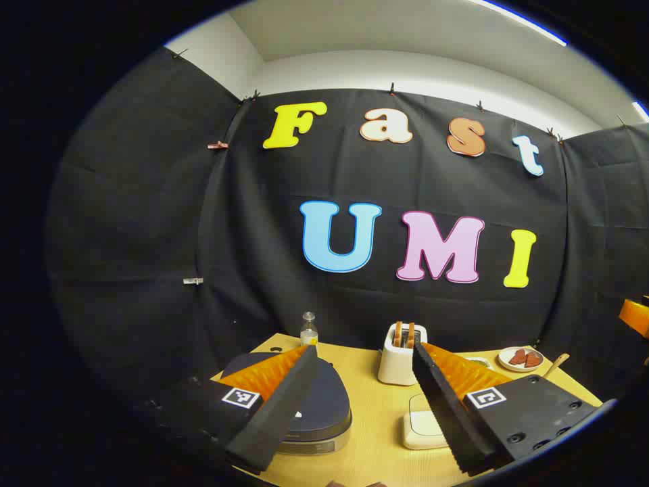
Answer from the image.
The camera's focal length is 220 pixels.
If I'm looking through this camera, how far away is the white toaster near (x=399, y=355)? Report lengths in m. I'd say 0.478 m.
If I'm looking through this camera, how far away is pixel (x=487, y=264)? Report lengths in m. I'd say 0.663 m.
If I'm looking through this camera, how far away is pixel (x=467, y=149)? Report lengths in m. I'd say 0.676 m.
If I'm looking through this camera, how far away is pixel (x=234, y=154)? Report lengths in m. I'd say 0.990 m.
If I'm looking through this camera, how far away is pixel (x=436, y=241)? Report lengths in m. I'd say 0.742 m.
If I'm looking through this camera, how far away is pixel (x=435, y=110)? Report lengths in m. I'd say 0.714 m.
